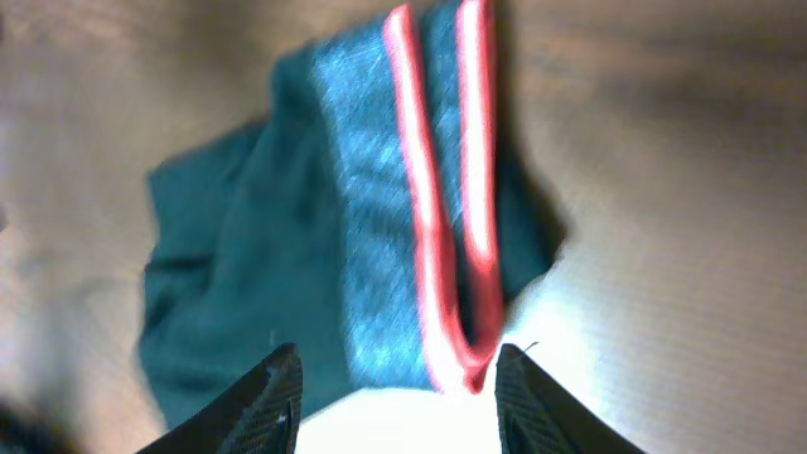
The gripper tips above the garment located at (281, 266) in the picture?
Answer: No.
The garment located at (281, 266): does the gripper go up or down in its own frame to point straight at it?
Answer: Down.
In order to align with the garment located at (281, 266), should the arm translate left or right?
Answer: Left.
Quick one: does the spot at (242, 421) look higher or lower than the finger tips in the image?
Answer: Lower.
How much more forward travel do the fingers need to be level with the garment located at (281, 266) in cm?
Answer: 12.9 cm.
